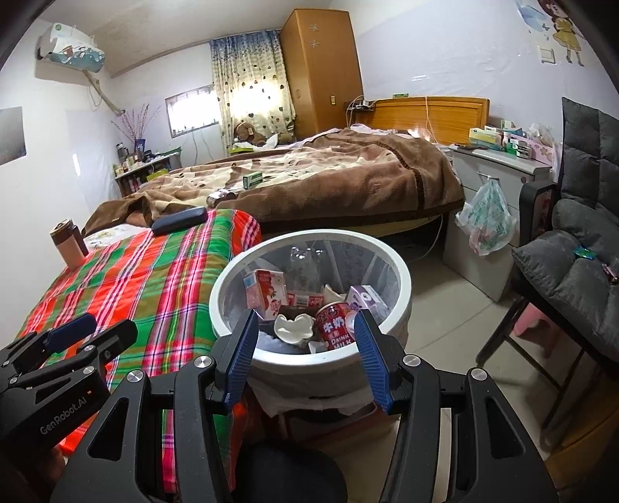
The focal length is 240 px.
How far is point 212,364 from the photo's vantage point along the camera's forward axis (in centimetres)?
7.4

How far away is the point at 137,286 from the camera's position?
31.5 cm

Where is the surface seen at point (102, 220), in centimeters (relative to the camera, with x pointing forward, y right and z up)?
(82.0, -94.7, 17.3)

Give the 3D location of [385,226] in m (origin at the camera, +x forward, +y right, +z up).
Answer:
(0.846, 0.305, 0.112)

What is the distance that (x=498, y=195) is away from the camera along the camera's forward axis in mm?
600

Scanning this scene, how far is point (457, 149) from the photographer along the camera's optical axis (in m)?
0.714

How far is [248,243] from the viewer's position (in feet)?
1.913

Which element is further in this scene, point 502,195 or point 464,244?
point 464,244

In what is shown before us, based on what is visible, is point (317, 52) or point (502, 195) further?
point (317, 52)

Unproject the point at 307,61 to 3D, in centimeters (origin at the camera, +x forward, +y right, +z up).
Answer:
(161.5, 3.8, 175.4)

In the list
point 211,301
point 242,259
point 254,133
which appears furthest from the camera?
point 254,133

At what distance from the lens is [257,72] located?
2.112 metres

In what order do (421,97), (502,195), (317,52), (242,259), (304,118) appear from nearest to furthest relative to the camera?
(242,259), (502,195), (421,97), (317,52), (304,118)

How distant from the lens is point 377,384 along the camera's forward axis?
7.6cm

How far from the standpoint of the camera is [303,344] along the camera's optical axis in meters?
0.278

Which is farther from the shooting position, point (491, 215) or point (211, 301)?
point (491, 215)

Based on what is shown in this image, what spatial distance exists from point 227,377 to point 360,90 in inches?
98.67

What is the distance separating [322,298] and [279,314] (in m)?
0.074

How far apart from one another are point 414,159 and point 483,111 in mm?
537

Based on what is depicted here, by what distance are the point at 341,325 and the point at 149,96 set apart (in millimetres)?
3141

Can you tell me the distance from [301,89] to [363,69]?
663 mm

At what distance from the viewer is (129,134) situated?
1.985 m

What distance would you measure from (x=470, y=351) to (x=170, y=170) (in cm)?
271.5
